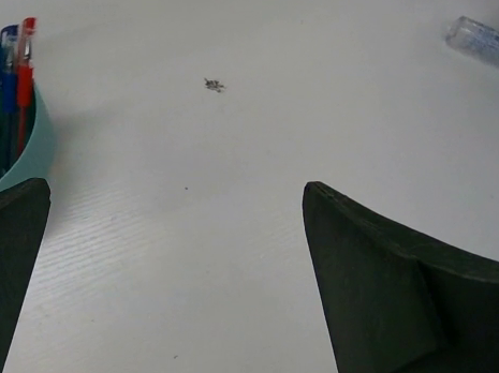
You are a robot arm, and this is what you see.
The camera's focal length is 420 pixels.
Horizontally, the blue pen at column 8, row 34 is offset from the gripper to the left.
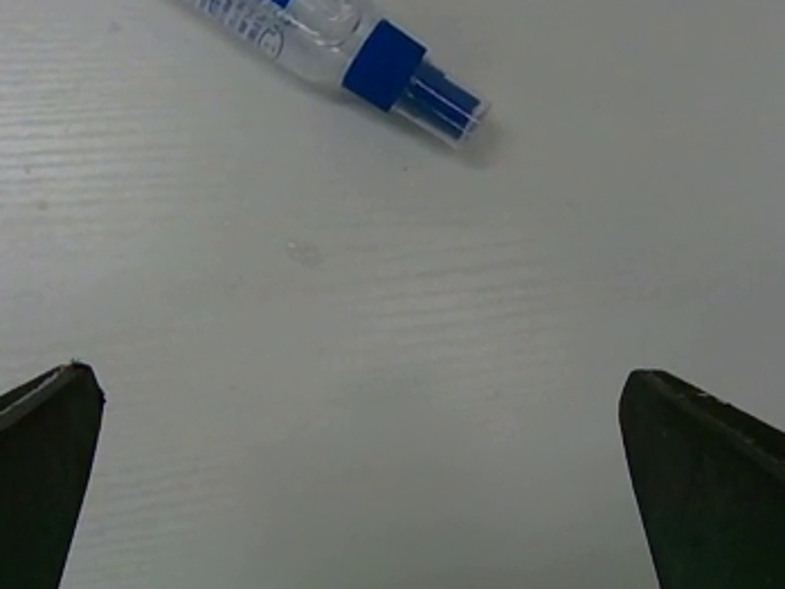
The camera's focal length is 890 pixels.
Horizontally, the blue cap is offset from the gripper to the right.
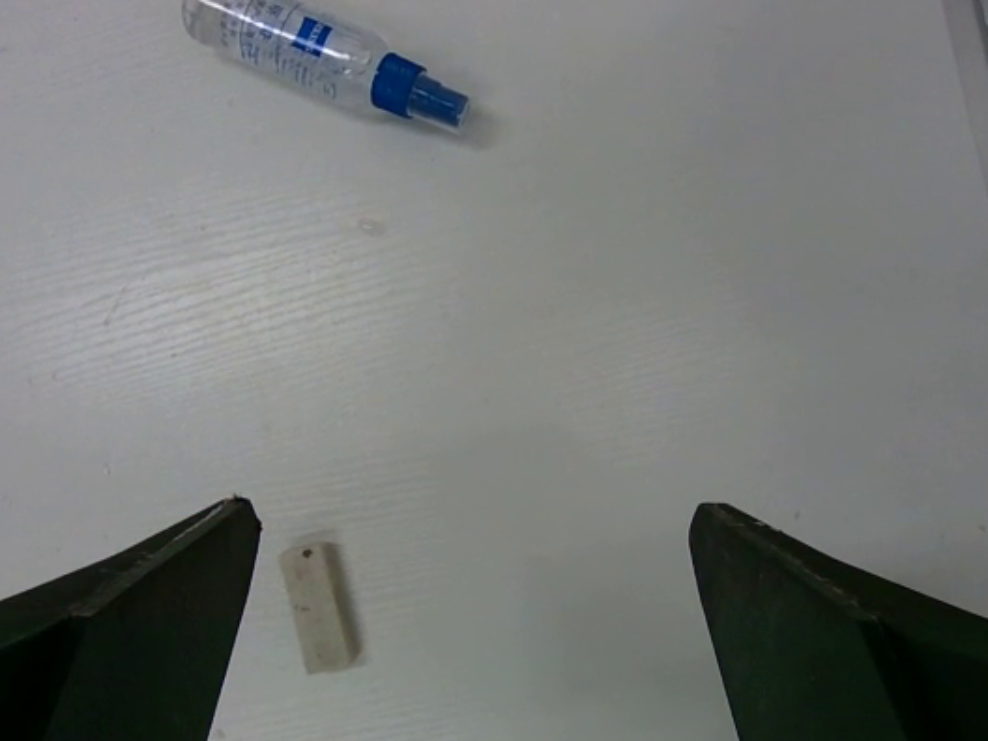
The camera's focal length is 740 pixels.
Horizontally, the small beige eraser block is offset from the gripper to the left.
